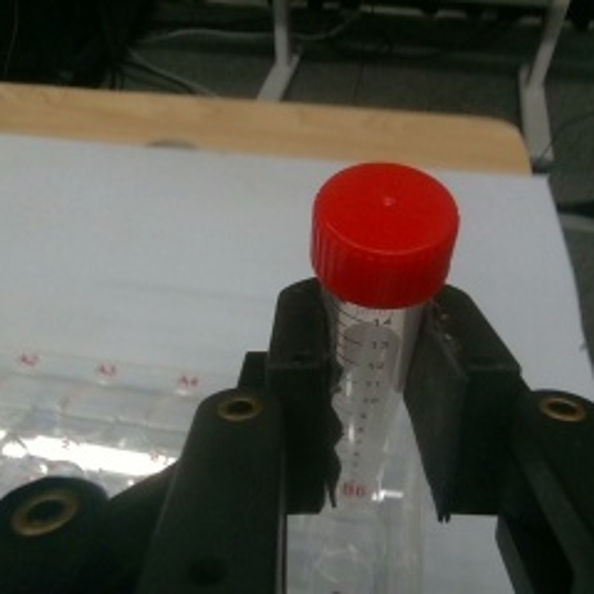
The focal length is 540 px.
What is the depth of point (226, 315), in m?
0.255
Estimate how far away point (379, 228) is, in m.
0.070
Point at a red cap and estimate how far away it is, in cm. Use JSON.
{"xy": [384, 206], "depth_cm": 7.3}
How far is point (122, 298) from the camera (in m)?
0.262
